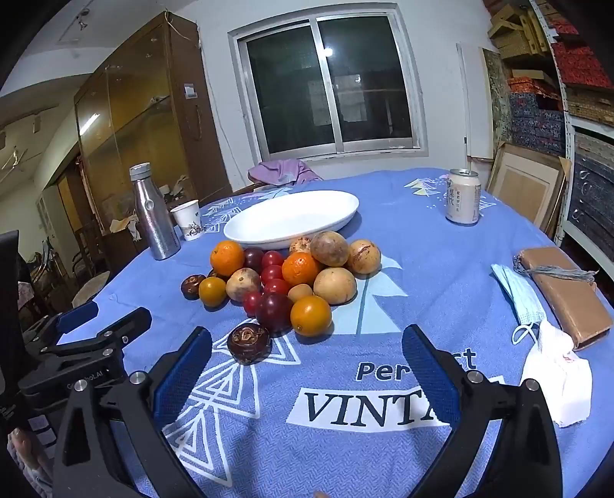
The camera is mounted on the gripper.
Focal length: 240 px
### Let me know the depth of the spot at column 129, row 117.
1.007 meters

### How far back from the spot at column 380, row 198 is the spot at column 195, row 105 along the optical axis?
0.597 meters

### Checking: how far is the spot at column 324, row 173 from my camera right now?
1.491 meters

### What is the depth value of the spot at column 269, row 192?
0.722 meters

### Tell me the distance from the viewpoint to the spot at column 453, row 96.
1.000 meters

